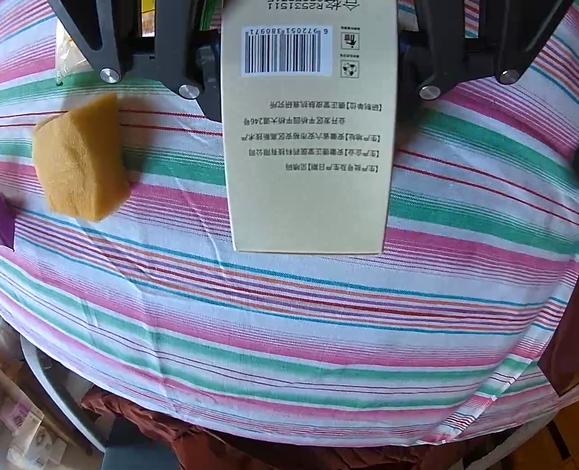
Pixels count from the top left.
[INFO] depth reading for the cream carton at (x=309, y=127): 7 cm
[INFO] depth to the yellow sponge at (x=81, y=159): 10 cm
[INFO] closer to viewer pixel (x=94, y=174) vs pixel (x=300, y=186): pixel (x=300, y=186)
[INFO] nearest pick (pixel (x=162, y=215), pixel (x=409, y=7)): pixel (x=409, y=7)
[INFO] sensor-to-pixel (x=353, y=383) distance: 20 cm
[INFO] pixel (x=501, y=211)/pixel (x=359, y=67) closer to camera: pixel (x=359, y=67)
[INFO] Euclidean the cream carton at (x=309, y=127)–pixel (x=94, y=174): 10 cm
